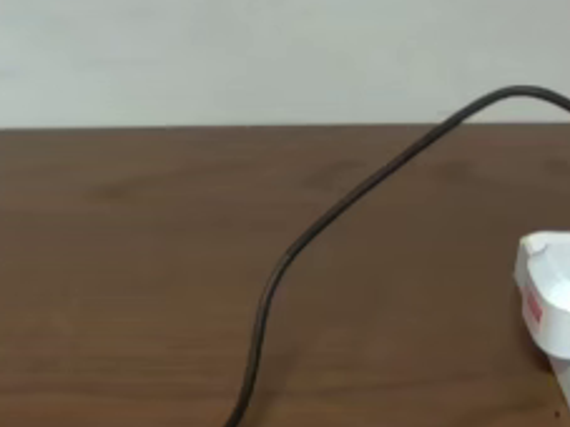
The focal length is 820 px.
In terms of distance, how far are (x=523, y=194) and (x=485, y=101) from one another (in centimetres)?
10.2

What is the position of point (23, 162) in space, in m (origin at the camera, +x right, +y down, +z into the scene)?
(-0.181, -0.035, 0.576)

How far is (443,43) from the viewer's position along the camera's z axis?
0.593 meters

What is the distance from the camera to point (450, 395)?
0.352m

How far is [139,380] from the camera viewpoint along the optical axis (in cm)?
36.8

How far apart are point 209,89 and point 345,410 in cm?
33.1

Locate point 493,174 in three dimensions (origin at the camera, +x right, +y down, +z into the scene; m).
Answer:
(0.139, -0.025, 0.536)

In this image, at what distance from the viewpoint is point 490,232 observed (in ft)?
1.544

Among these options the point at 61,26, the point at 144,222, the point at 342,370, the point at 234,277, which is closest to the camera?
the point at 342,370

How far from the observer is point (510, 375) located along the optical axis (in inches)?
14.20

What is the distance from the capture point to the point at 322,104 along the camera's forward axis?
2.025 feet

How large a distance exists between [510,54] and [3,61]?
1.210 feet

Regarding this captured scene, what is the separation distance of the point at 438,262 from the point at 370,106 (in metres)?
0.204

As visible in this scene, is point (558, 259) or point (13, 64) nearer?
point (558, 259)

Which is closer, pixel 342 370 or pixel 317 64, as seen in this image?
pixel 342 370

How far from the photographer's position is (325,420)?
0.341 m

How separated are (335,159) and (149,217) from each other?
0.138 metres

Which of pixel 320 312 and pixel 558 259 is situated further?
pixel 320 312

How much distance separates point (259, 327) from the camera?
0.384 metres

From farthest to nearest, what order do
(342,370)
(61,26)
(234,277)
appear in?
1. (61,26)
2. (234,277)
3. (342,370)

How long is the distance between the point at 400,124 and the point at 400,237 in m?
0.164

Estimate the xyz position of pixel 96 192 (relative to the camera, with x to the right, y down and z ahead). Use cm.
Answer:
(-12.0, -1.3, 53.1)

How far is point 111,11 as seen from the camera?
58.6cm
